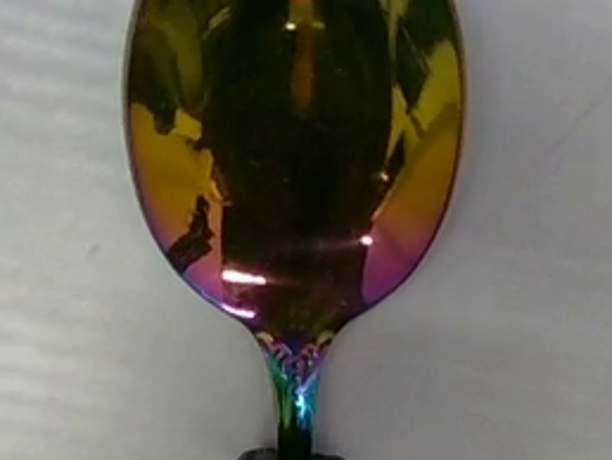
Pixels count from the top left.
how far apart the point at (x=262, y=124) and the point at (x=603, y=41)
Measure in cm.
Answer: 5 centimeters
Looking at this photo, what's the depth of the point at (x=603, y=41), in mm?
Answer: 127 millimeters
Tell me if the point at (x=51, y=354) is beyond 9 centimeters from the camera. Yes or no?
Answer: yes
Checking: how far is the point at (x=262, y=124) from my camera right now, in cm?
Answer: 11 centimeters
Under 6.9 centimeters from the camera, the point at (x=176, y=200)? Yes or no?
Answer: no
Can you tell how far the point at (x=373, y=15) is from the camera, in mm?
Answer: 111 millimeters
